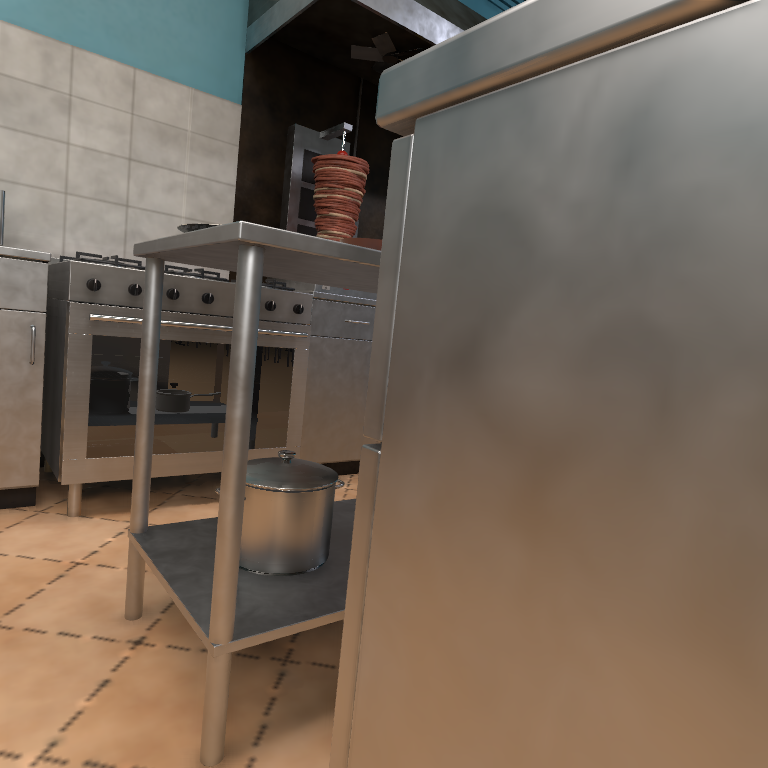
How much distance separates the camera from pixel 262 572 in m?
1.165

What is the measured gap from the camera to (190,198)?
2.676 metres

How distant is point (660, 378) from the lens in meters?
0.179

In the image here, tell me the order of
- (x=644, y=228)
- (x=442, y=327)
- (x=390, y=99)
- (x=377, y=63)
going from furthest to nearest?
(x=377, y=63) > (x=390, y=99) > (x=442, y=327) > (x=644, y=228)

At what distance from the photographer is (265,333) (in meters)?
2.132

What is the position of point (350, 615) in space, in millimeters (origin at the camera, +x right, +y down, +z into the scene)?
(-19, 132, 315)

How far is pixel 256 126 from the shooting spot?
9.256 ft

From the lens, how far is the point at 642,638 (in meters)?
0.182

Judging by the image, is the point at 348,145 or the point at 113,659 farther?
the point at 348,145

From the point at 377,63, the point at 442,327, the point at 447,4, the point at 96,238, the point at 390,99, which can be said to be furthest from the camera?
the point at 377,63

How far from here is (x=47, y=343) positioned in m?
2.122

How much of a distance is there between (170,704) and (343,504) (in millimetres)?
726

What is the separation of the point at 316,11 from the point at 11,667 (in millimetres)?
2716

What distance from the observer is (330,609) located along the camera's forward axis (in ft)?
3.473

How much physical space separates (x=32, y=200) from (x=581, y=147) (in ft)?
8.780

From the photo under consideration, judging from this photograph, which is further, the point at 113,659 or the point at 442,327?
the point at 113,659

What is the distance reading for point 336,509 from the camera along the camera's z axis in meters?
1.633

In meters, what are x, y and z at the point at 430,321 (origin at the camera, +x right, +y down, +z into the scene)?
(0.022, -0.030, 0.265)

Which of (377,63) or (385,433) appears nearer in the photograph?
(385,433)

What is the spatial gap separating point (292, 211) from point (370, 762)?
282.7 cm

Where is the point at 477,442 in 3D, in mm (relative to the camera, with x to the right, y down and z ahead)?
(41, 25, 240)

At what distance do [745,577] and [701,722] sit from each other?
0.048 m

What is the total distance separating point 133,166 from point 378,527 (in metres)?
2.703
